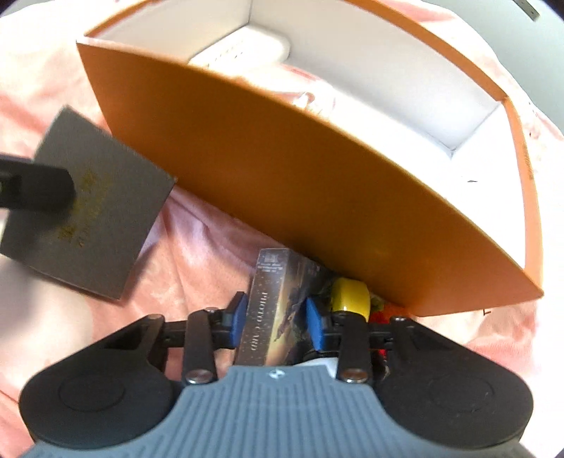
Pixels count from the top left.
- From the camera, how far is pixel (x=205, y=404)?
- 4.7 centimetres
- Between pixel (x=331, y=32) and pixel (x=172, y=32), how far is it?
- 14.6 centimetres
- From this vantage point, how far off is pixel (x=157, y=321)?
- 8.4 centimetres
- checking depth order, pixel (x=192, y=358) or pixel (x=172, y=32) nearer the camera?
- Pixel (x=192, y=358)
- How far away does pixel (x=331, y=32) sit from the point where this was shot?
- 19.3 centimetres
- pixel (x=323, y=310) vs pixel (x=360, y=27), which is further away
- Pixel (x=360, y=27)
